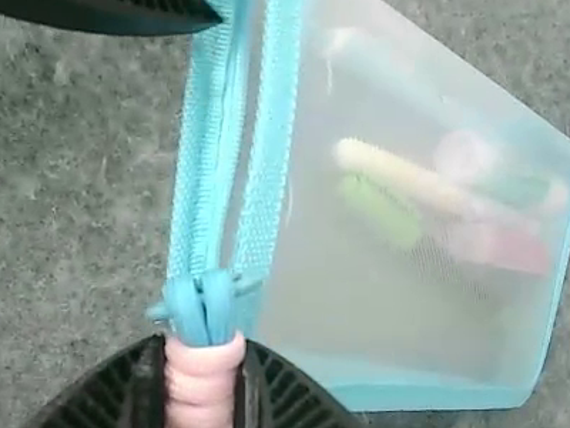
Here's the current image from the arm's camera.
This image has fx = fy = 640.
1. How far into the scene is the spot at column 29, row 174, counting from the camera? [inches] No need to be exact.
10 in
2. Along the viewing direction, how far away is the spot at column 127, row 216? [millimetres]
264 mm
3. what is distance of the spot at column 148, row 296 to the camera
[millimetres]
263 mm
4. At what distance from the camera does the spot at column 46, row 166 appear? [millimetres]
258 mm
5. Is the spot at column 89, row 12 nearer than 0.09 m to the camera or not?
no
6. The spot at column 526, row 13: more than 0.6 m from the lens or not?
no
